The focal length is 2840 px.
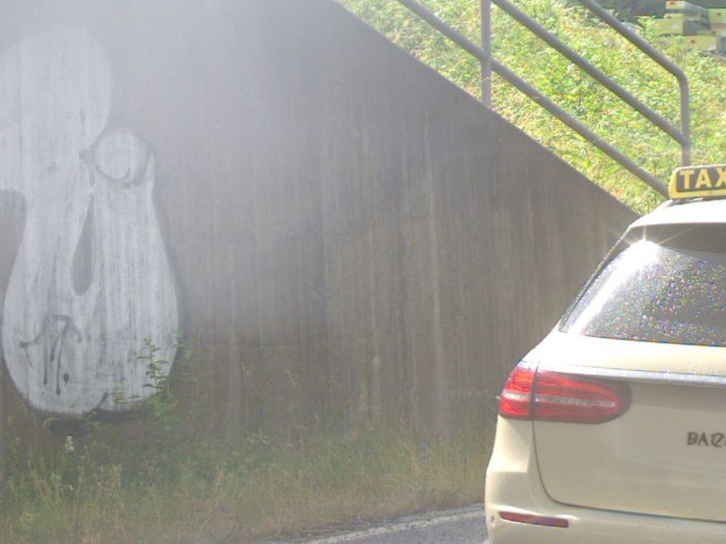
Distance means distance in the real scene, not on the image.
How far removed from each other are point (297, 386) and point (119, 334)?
1.36m

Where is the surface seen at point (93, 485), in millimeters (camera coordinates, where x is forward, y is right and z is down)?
(13430, -1273, 1004)

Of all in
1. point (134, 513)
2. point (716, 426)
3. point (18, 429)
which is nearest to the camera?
point (716, 426)

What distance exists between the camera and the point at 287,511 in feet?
39.7

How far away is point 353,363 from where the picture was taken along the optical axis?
15221 millimetres

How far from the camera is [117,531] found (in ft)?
37.6

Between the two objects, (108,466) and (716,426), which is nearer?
(716,426)

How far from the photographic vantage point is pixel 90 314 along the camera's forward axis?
1373 centimetres

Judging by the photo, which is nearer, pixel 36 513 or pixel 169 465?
pixel 36 513

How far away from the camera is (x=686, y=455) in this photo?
763cm

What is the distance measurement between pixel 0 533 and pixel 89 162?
2.76 metres

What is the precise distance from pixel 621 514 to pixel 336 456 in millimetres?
7238

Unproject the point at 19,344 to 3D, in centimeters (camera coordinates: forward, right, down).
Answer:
(1328, -161, 34)

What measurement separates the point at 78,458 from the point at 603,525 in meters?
6.12

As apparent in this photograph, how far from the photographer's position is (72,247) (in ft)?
44.6

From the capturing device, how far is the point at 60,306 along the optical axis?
13.5 metres

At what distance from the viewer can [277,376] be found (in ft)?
48.4

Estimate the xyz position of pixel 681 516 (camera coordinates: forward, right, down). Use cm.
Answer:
(759, 85, 65)

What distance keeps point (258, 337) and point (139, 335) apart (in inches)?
35.0

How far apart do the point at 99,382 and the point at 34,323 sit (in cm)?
54

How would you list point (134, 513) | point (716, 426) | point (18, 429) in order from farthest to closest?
point (18, 429), point (134, 513), point (716, 426)

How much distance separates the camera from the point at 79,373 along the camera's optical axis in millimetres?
13659

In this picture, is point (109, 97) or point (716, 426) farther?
point (109, 97)
